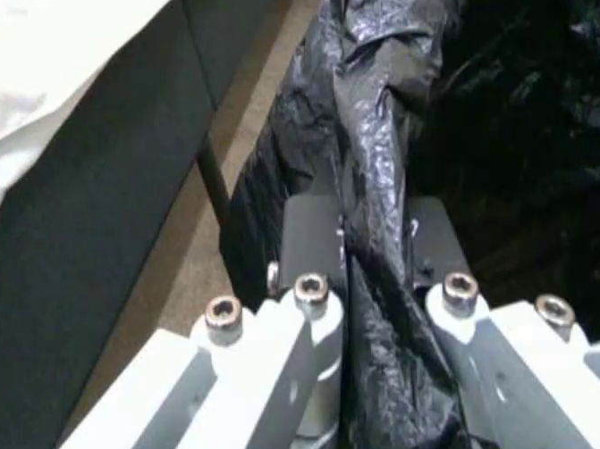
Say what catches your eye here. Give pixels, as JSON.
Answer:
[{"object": "crinkly liner", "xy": [532, 92]}]

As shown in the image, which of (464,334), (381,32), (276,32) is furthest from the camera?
(276,32)

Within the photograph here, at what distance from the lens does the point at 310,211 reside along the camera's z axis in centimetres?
11.9

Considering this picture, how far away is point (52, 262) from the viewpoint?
11.45 inches

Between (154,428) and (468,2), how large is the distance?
13.7 cm

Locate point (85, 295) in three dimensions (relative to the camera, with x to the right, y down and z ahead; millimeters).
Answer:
(-153, 37, 319)

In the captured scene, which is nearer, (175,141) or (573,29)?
(573,29)

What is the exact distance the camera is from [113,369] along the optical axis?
0.552 metres

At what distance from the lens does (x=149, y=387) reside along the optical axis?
0.257 feet

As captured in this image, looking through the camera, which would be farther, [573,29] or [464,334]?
[573,29]

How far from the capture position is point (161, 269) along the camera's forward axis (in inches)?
25.03

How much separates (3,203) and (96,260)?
82 millimetres

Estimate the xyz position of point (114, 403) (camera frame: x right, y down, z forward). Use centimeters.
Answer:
(-3.1, 2.3, 7.6)

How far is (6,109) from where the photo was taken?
22.5 centimetres

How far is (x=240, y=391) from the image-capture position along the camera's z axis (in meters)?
0.075

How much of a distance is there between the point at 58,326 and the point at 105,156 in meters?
0.097

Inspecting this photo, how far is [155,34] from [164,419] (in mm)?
361

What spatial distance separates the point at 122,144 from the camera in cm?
35.2
